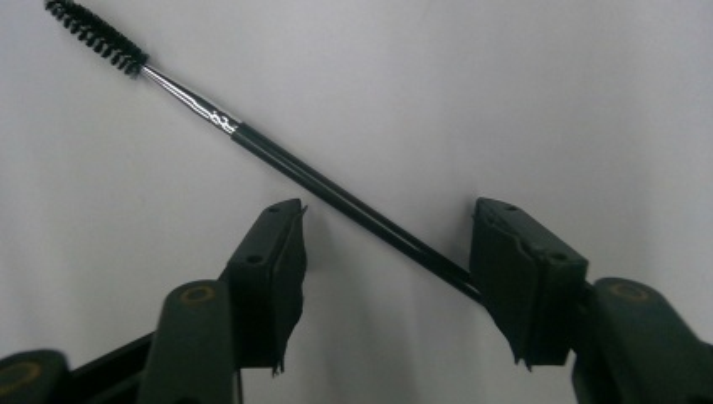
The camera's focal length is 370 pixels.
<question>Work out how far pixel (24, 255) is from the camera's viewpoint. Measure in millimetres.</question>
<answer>107</answer>
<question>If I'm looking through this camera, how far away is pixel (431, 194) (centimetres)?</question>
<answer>10.5</answer>
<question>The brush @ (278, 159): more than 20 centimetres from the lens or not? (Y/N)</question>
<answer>N</answer>
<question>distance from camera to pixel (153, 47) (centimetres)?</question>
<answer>10.0</answer>
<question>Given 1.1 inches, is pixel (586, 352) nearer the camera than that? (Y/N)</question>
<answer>N</answer>
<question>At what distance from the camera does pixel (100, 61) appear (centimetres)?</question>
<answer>10.0</answer>
